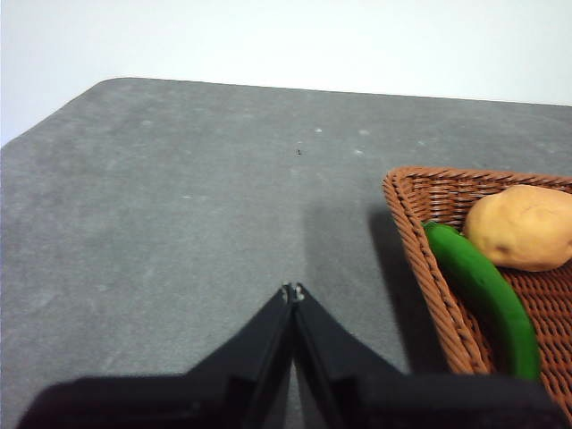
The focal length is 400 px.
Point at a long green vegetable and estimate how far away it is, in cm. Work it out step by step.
Pixel: (485, 292)
Endpoints: (440, 224), (539, 374)
Size in pixels = sqrt((539 - 440)^2 + (374 - 224)^2) = 180 px
Real size: about 12.3 cm
Depth = focal length * real size / size in pixels = 400 * 12.3 / 180 = 27.3 cm
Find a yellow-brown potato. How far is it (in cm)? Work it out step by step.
Pixel: (519, 225)
Endpoints: (517, 185), (517, 268)
Size in pixels = 268 - 185 = 83 px
Real size: about 6.4 cm
Depth = focal length * real size / size in pixels = 400 * 6.4 / 83 = 30.8 cm
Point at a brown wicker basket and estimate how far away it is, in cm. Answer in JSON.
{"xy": [422, 194], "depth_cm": 35.7}
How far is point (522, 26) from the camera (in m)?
0.706
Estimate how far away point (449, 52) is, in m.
0.727
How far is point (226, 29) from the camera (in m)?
0.691
